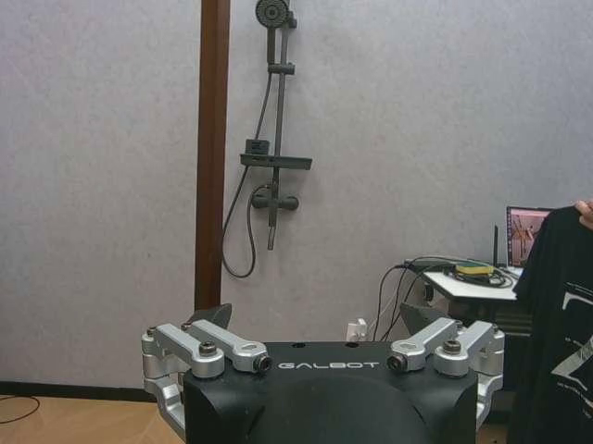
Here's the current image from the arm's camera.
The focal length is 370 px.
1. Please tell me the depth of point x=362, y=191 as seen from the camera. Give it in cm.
Somewhere near 153.2 cm.
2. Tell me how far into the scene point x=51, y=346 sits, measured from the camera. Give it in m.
The depth is 1.619 m.
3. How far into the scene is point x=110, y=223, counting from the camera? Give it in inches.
Approximately 61.0 in.
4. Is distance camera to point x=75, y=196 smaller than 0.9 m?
no
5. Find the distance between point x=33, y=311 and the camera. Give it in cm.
Looks like 159.9 cm.
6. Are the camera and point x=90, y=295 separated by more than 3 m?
no
